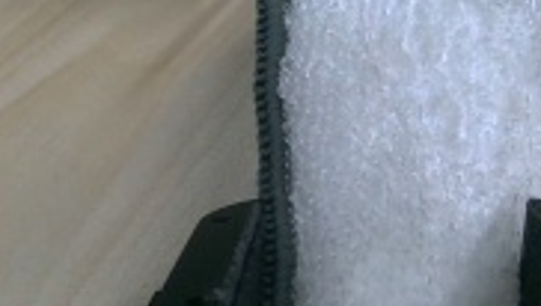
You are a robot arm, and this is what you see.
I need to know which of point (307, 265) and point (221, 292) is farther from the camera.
It would be point (307, 265).

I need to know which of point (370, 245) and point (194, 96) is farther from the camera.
It would be point (194, 96).

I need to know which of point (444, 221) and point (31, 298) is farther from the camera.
It would be point (31, 298).

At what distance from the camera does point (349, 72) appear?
Around 12.2 cm.

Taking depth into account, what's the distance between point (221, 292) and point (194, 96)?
They're about 8.7 cm apart.

